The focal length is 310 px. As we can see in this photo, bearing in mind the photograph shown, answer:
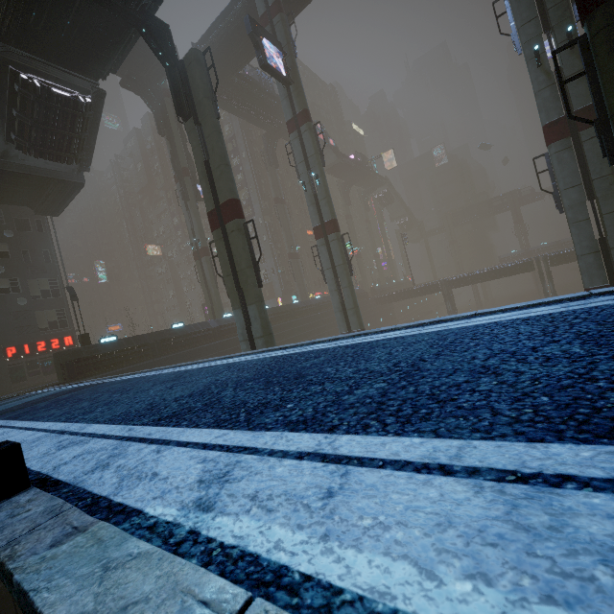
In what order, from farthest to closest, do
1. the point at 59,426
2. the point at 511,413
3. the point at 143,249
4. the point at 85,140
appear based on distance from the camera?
1. the point at 143,249
2. the point at 85,140
3. the point at 59,426
4. the point at 511,413

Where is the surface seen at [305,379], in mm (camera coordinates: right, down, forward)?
(-14, 707, 2996)

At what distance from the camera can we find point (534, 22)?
631 inches

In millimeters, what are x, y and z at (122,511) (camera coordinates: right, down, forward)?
(-839, 930, 1395)

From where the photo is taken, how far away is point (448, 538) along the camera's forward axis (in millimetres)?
788

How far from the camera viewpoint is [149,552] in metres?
0.99

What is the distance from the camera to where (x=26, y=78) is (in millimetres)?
16266

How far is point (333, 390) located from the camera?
2.36 meters

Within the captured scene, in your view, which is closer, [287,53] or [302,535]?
[302,535]

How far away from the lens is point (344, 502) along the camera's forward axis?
3.37 feet

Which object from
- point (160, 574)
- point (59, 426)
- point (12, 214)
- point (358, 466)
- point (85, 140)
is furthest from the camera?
point (12, 214)

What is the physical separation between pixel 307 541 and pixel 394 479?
36 cm

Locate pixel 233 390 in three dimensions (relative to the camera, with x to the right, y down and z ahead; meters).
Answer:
(-0.79, 0.91, 3.32)

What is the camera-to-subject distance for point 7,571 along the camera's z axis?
1.09 m

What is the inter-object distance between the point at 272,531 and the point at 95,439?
8.15ft

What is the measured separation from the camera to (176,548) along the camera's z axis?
1048mm

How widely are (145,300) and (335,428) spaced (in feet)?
272

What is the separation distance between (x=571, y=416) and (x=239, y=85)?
46.3 m

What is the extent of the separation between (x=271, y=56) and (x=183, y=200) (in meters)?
17.6

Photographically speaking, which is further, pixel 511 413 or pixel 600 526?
pixel 511 413

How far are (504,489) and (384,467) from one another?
398mm

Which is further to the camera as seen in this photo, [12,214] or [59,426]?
[12,214]

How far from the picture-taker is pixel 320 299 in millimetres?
45844
